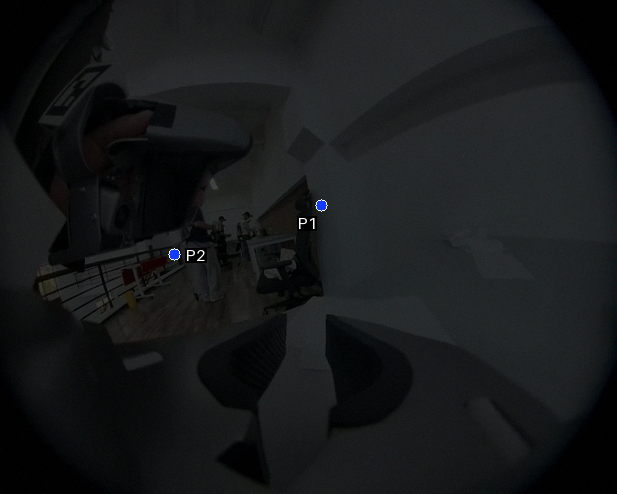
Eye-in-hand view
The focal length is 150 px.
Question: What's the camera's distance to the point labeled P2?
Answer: About 4.38 m

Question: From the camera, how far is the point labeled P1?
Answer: About 1.23 m

